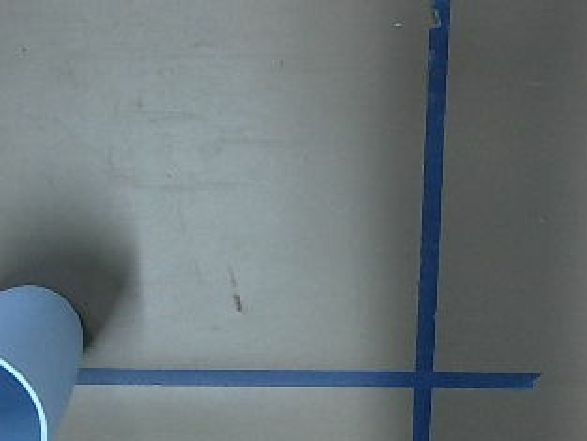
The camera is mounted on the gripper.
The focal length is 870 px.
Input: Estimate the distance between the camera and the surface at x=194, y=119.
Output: Maybe 17.5 in.
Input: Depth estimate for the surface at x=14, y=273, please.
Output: The surface at x=14, y=273 sits about 18.6 in away.
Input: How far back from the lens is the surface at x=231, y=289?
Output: Around 18.6 in.
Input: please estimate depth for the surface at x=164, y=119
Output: The surface at x=164, y=119 sits about 17.5 in away.
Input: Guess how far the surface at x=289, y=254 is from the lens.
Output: Roughly 18.3 in.
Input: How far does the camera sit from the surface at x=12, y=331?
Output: Maybe 15.8 in.
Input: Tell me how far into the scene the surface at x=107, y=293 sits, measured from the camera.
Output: The camera is 18.7 in from the surface at x=107, y=293.
